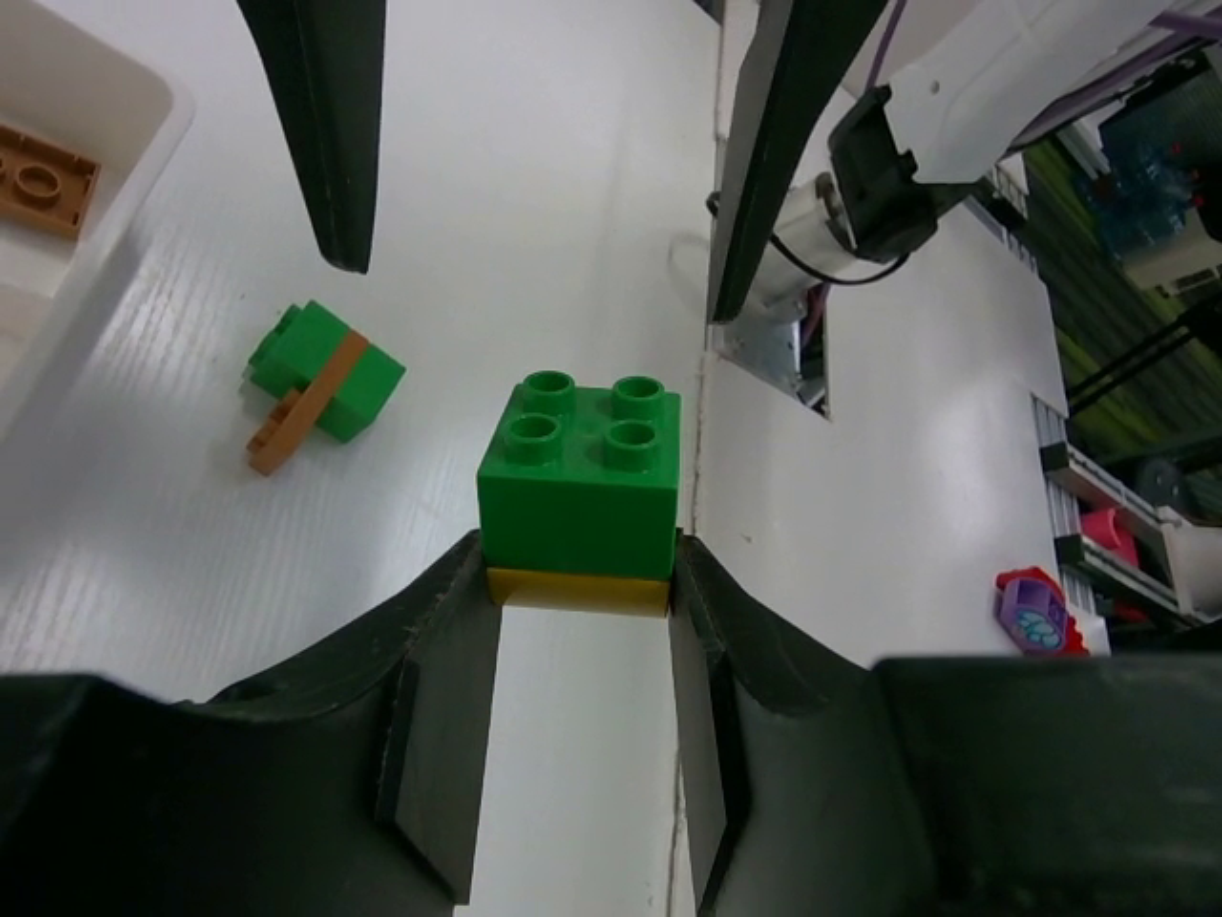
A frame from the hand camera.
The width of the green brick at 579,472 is 3.1 centimeters.
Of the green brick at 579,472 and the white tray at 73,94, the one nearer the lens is the green brick.
